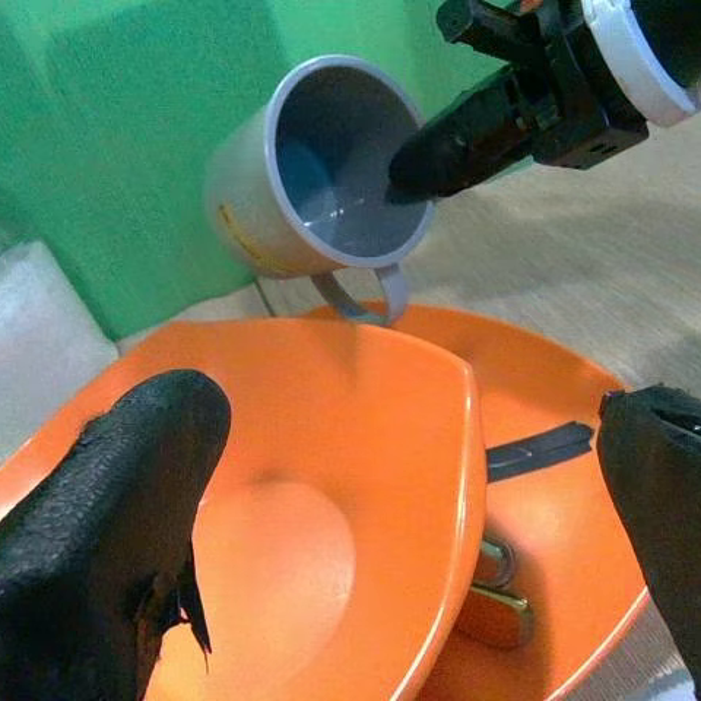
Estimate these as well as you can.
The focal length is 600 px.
Based on the image, is the cup more than 170 millimeters across? (Y/N)

N

How should the orange bowl near 338,529 be displaced, using the camera's left/right, up/down and forward/back directions, so that it sits where the cup near 329,225 is? Measure in millimeters.

6 millimeters to the left / 128 millimeters up / 54 millimeters forward

